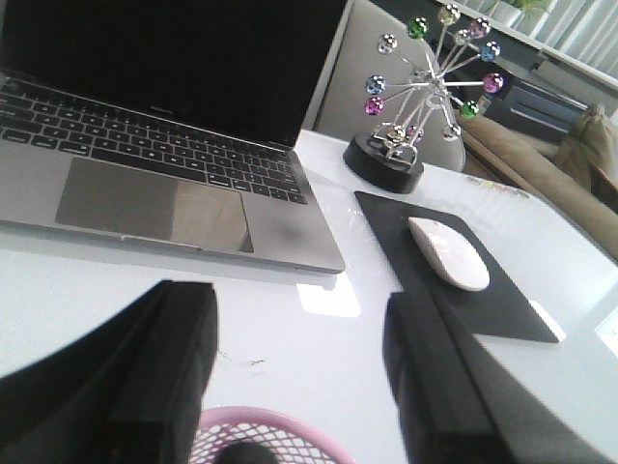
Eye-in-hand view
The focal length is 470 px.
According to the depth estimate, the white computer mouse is 18 in from the camera.
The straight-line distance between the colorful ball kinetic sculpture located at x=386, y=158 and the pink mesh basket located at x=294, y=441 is 19 in.
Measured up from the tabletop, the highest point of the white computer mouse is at 1 in.
